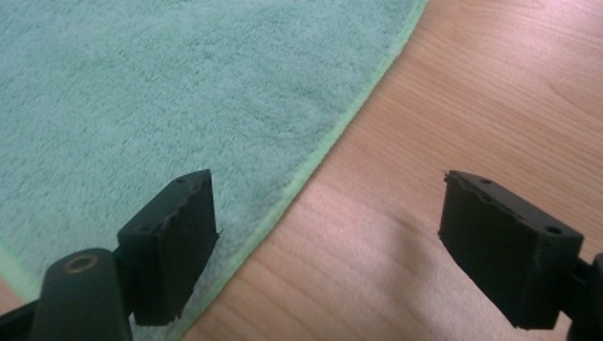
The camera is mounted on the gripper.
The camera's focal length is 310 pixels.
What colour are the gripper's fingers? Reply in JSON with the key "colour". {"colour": "black"}
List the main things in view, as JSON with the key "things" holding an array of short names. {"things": ["cloth", "wooden surface", "gripper fingers"]}
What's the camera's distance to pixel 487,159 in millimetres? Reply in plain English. About 129 millimetres from the camera.
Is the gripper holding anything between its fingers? No, the gripper's fingers are open and holding nothing.
